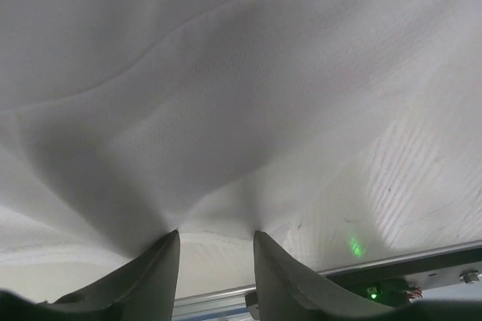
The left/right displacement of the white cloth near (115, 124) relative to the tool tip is 3 cm to the left.
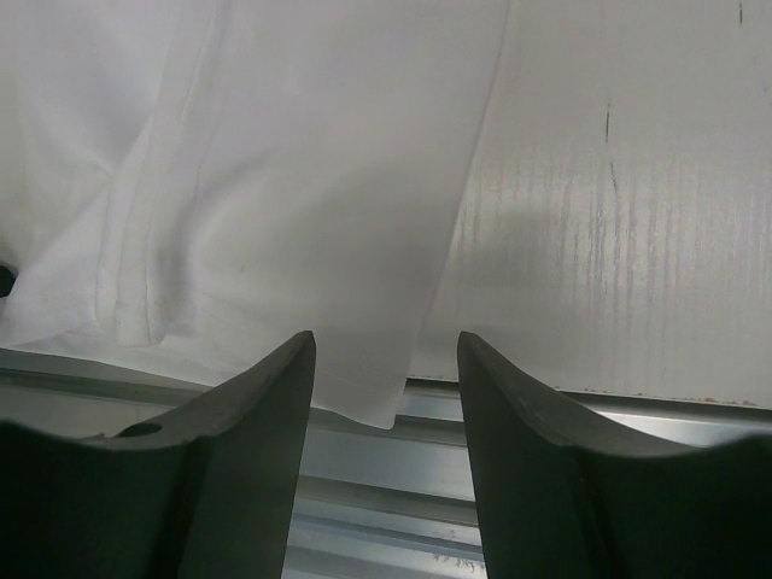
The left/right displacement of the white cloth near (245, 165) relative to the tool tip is 5 cm to the left.
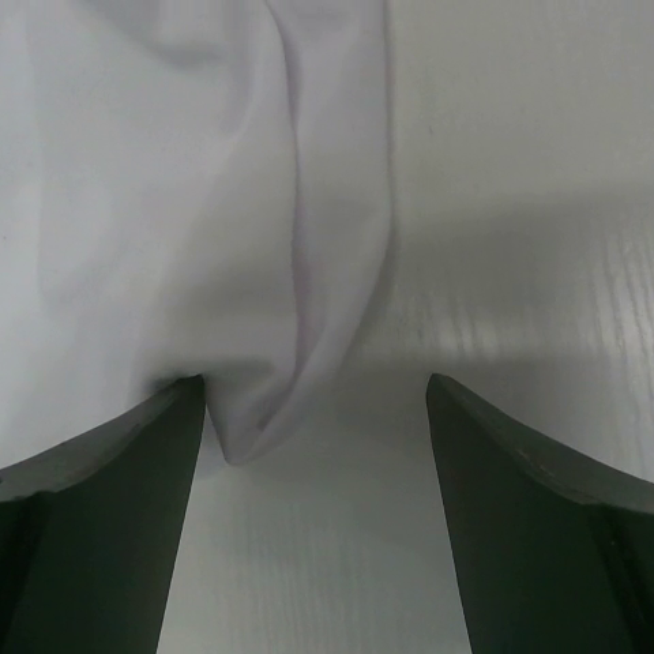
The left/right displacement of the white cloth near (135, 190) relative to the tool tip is 6 cm to the left.
